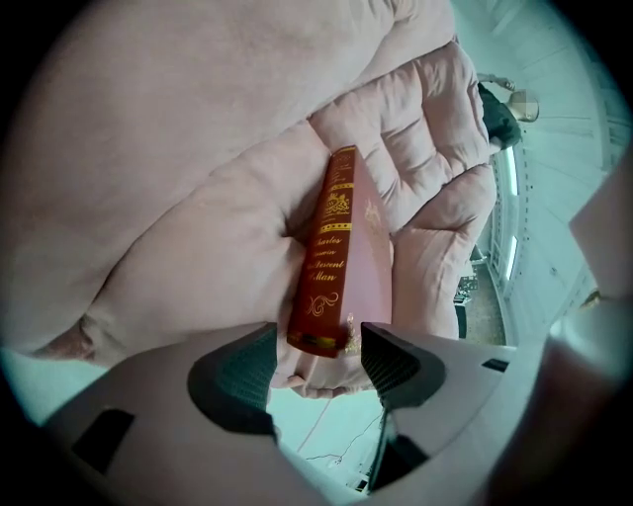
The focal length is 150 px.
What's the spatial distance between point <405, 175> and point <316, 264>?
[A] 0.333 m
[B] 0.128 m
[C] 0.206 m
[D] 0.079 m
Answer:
[A]
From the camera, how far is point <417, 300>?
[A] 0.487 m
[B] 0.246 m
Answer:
[B]
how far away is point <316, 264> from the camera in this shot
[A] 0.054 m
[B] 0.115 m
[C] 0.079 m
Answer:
[B]
